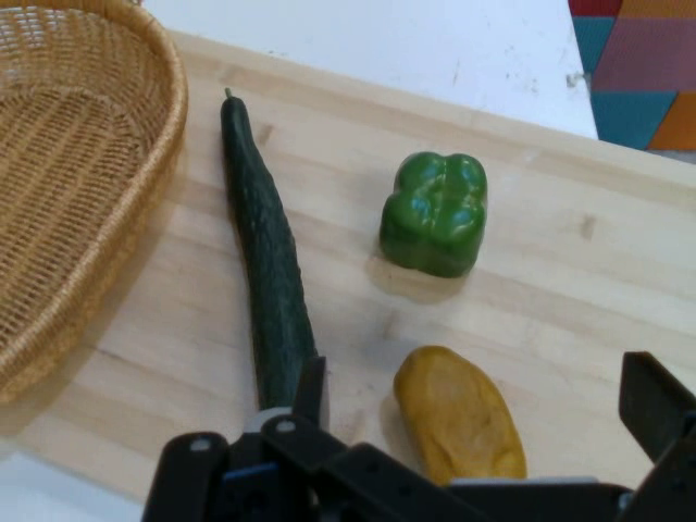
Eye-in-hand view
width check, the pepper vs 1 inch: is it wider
Yes
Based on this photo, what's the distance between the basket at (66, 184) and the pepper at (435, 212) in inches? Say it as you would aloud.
Eleven inches
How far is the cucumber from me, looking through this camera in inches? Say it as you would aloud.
Sixteen inches
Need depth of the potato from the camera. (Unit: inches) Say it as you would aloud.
Fourteen inches
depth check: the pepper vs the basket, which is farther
The basket
